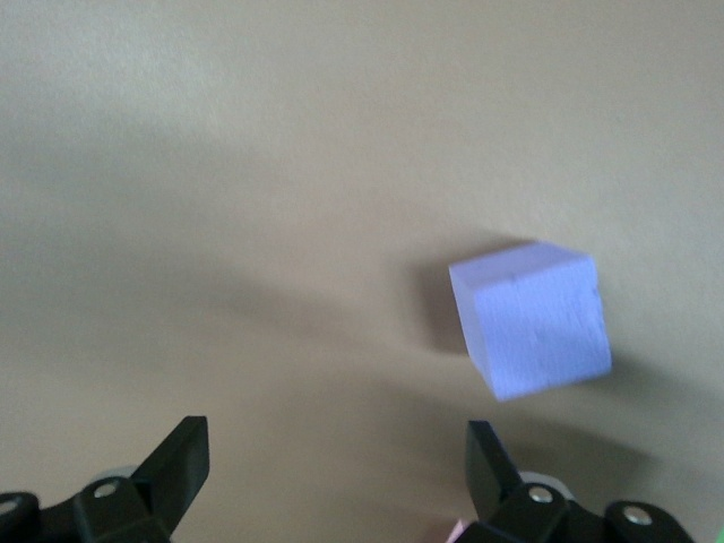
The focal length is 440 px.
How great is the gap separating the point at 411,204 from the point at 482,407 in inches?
5.37

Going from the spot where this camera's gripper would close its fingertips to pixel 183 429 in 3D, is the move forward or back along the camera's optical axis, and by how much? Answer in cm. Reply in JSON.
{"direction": "back", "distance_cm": 2.7}

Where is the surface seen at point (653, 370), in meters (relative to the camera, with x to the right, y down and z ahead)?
(0.181, 0.059, 0.273)

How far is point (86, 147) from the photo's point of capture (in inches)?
9.70

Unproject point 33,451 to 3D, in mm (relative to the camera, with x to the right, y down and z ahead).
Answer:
(-216, 114, 283)

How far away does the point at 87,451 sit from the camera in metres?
0.283

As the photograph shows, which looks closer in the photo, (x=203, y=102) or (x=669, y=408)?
(x=203, y=102)

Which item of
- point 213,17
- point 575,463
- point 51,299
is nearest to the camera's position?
point 213,17

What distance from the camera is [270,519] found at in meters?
0.294

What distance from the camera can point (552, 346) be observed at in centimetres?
20.9

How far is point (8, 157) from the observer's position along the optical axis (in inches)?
9.74

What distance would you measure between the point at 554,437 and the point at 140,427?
26.7 cm

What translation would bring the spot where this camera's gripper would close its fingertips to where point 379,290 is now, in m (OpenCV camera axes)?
(0.019, -0.054, 0.099)

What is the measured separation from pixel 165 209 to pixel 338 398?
154mm

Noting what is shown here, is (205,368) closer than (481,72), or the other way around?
(481,72)

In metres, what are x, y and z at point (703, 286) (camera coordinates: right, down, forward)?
(0.204, 0.006, 0.262)

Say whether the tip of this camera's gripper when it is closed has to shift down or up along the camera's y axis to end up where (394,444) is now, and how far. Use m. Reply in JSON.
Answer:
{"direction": "down", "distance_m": 0.046}

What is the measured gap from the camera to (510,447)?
0.930 feet

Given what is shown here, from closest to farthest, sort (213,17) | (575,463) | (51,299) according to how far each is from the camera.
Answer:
1. (213,17)
2. (51,299)
3. (575,463)

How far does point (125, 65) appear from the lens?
238 mm

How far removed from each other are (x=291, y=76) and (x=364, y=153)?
0.189ft

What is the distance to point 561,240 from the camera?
0.257 m

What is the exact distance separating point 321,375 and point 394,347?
48 mm

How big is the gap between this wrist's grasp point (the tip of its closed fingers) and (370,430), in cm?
12.3

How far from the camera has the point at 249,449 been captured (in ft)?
0.930

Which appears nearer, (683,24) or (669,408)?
(683,24)

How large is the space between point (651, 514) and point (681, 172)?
225 mm
